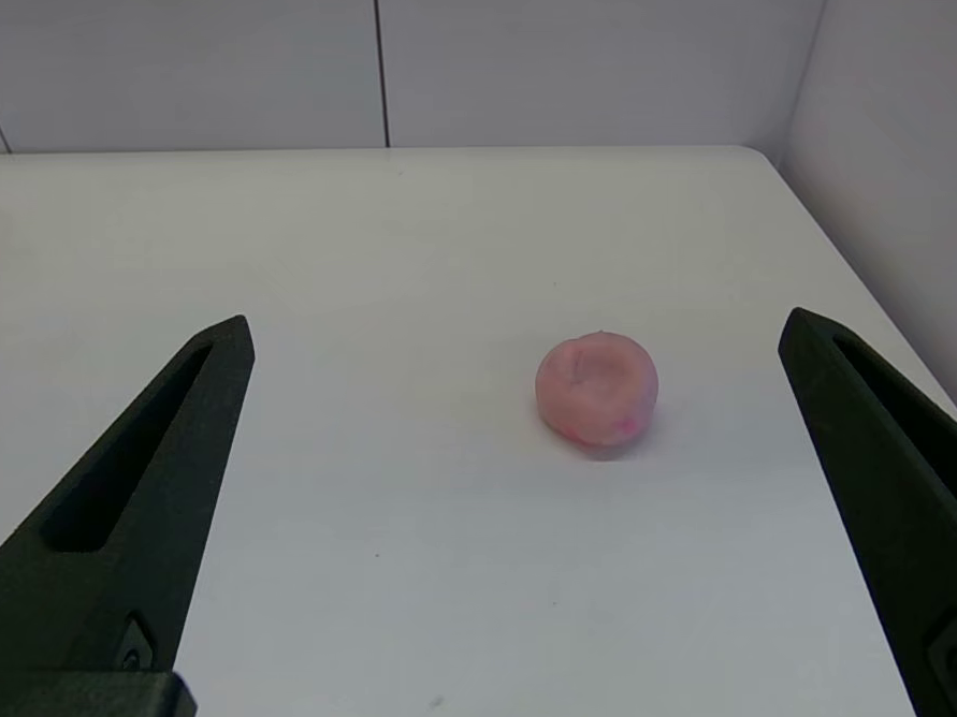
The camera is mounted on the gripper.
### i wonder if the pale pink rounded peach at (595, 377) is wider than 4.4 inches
Nope

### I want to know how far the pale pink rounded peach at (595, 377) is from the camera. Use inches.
13.3 inches or so.

